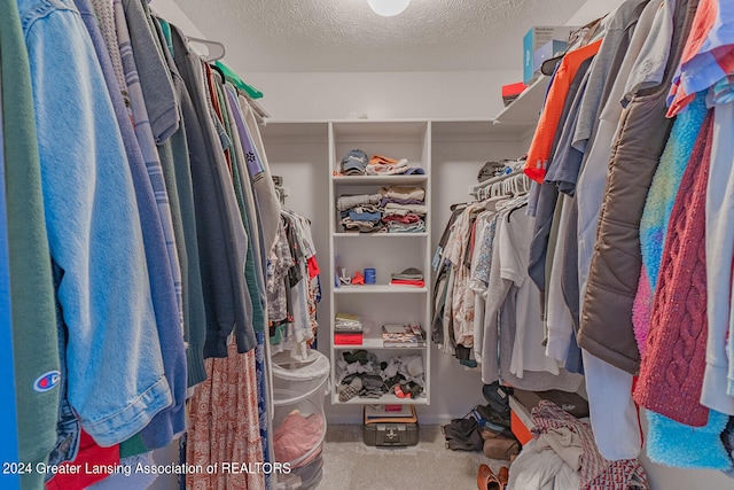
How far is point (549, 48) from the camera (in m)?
1.34
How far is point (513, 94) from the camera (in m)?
1.63
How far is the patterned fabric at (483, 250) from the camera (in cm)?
144.5
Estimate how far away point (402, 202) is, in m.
2.12
